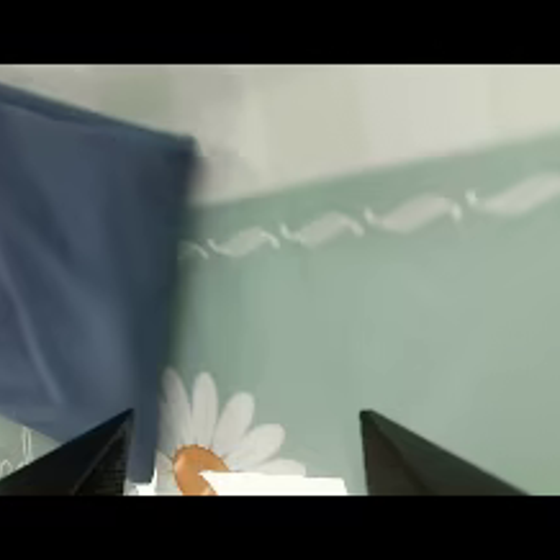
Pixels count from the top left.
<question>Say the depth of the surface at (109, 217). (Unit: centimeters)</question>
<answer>29.1 centimeters</answer>
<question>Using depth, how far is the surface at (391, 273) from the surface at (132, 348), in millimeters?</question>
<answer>150 millimeters</answer>
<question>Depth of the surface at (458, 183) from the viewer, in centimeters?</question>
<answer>21.3 centimeters</answer>
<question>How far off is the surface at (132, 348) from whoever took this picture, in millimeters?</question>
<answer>309 millimeters</answer>
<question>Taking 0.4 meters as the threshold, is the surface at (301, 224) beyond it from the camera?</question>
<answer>no</answer>
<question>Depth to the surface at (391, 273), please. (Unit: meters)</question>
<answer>0.232 meters</answer>
